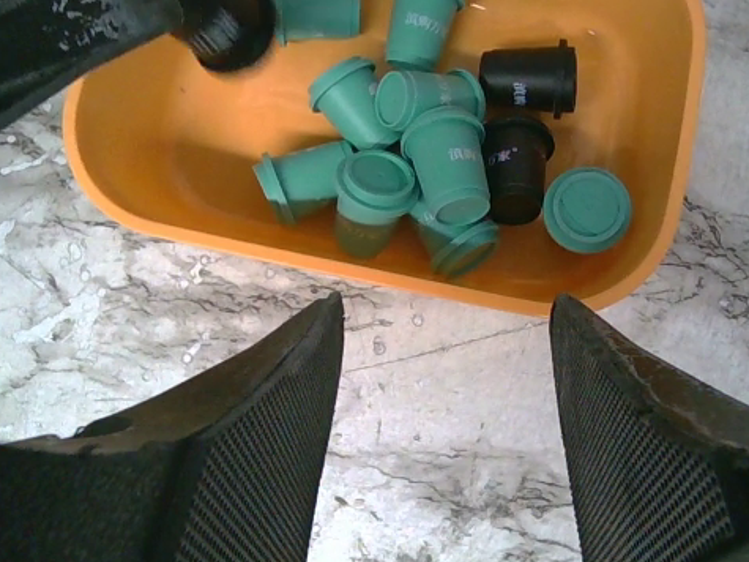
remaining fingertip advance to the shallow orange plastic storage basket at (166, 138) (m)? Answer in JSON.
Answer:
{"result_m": 0.146}
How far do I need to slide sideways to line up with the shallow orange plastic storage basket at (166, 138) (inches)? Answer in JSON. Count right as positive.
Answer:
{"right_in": -5.3}
